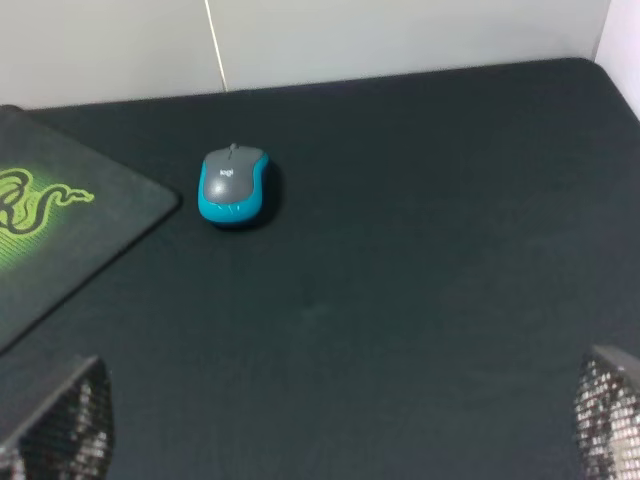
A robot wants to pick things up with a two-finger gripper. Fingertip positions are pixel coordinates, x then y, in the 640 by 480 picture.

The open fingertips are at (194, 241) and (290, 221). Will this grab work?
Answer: No

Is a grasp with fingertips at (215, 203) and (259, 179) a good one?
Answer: No

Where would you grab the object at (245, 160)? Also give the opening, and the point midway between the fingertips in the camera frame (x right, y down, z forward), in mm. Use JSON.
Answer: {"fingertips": [[192, 192], [279, 190]], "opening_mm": 76, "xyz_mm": [-75, -43, 527]}

